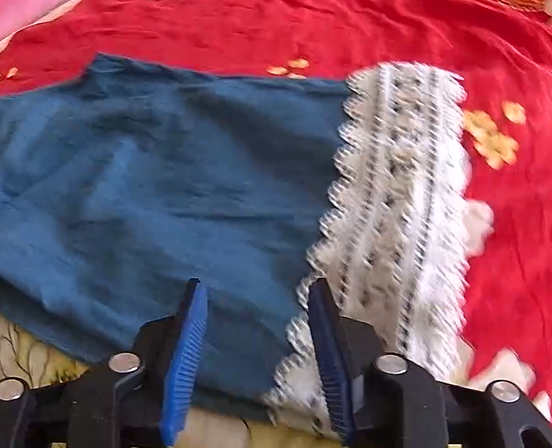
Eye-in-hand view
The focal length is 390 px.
- Which is the closer of the two, the spot at (394, 218) or the spot at (46, 100)?
1. the spot at (46, 100)
2. the spot at (394, 218)
- 2
- What distance separates the spot at (12, 101) from the camera?
1. 5.5 inches
2. 11.4 inches
- 2
- How far into the scene is the spot at (383, 277), counting from the camera?
1. 6.6 inches
2. 1.2 inches
3. 3.7 inches
4. 2.1 inches
- 1
- Estimate depth: the spot at (324, 272).
1. 6.9 inches
2. 31.5 inches
3. 3.2 inches
4. 14.8 inches
- 1
